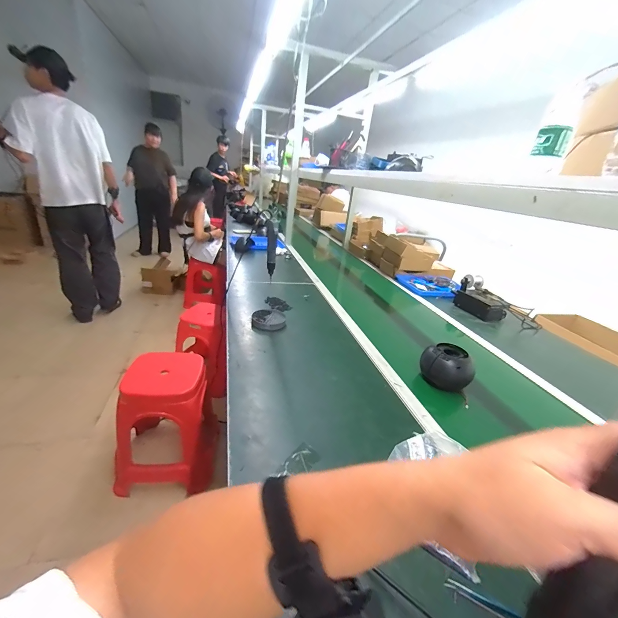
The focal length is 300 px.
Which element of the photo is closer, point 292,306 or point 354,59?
point 292,306

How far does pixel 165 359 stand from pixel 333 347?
755 millimetres

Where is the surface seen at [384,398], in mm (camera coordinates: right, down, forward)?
(184, 217, 737)

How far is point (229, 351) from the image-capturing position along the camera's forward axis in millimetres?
817

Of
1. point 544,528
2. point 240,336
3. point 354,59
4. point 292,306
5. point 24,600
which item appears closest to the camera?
point 544,528

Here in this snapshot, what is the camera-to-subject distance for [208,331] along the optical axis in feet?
5.603

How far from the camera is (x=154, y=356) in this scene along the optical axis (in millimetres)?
1252

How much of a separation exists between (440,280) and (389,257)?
0.303m

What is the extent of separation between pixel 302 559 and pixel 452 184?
659mm

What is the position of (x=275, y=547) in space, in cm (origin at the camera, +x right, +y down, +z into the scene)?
(-2.2, 15.6, 19.8)

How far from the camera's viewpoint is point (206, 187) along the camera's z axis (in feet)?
8.308

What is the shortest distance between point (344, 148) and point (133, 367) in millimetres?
1366

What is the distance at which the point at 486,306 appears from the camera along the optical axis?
1.248 m

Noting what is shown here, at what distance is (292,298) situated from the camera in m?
1.226

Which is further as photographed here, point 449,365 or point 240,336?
point 240,336

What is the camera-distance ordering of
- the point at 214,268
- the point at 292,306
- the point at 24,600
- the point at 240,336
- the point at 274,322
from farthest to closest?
1. the point at 214,268
2. the point at 292,306
3. the point at 274,322
4. the point at 240,336
5. the point at 24,600

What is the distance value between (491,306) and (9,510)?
206.9cm

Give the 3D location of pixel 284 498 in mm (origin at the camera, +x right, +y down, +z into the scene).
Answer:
(-17, 133, 212)

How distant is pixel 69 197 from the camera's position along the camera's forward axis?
2.233 m

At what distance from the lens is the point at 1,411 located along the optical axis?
1.619m

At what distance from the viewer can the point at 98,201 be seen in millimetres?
2339

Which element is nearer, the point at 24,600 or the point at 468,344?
the point at 24,600

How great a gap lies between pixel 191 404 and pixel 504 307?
130.4 cm
